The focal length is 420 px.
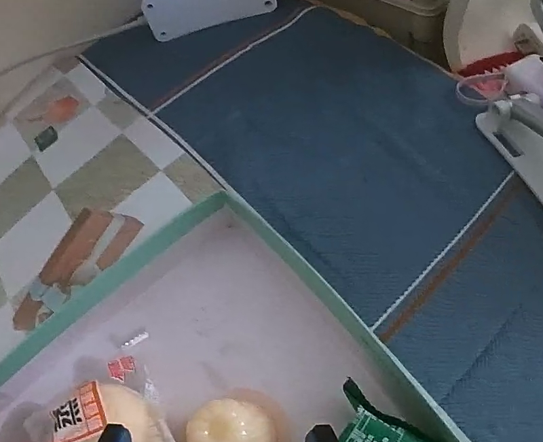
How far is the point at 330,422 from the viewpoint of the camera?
16.8 centimetres

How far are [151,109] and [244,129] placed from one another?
82 millimetres

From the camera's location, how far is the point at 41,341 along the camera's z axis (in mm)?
190

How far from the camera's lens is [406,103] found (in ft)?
0.890

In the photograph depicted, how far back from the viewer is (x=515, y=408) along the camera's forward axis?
0.527 ft

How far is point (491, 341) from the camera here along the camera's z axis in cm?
18.0

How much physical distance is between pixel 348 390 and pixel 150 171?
18.5cm

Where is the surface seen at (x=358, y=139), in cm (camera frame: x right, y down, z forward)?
(5.5, -5.2, 25.8)

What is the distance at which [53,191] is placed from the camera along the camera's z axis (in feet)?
0.912

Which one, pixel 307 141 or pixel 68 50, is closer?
pixel 307 141

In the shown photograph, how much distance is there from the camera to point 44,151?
0.308m

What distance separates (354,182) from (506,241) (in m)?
0.093

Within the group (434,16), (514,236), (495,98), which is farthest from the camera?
(434,16)

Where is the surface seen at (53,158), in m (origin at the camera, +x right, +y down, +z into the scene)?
(-0.168, -0.057, 0.299)

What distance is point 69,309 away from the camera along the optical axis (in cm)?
19.2

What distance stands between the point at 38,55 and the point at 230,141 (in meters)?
0.242

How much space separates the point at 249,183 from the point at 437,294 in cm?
12.3

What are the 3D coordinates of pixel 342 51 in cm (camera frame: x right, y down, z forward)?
(5.8, -13.7, 31.1)

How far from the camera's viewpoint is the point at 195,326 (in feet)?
0.666

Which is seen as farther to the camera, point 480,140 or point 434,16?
point 434,16

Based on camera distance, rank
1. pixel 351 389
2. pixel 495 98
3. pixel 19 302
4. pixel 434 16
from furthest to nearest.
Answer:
pixel 434 16 > pixel 495 98 > pixel 19 302 > pixel 351 389

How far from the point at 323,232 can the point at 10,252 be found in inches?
8.43

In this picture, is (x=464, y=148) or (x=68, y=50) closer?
(x=464, y=148)
